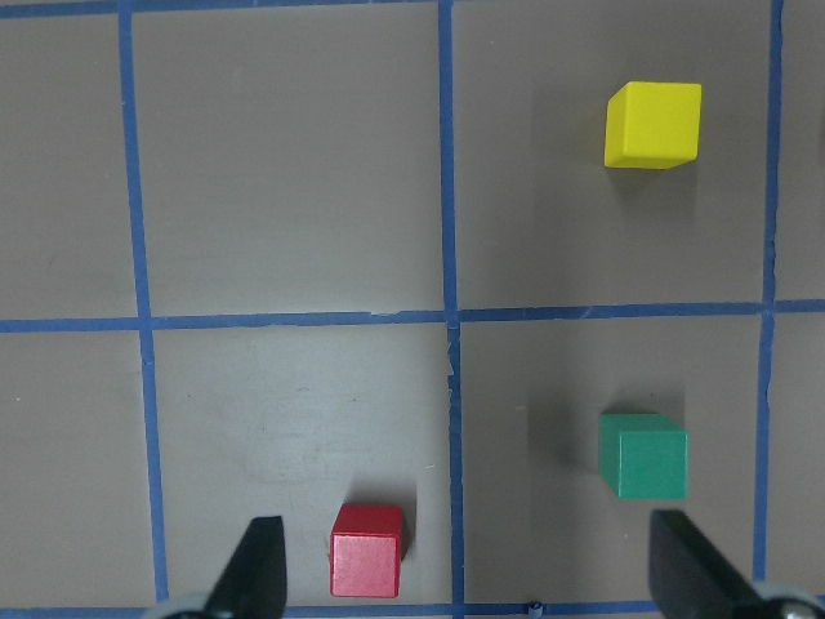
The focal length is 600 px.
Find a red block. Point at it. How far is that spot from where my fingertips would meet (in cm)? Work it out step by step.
Where the fingertips would meet: at (462, 525), depth ≈ 16.0 cm
Red block: at (365, 555), depth ≈ 43.8 cm
Ahead = object depth − fingertip depth = 43.8 − 16.0 = 27.8 cm
Right of the fingertips ≈ -5.1 cm
Down from the fingertips ≈ 12.3 cm
Distance = √(ahead² + right² + down²) = √(27.8² + (-5.1)² + 12.3²) = 30.8 cm
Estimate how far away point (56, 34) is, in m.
0.450
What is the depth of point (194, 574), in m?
0.488
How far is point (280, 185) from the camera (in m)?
0.457
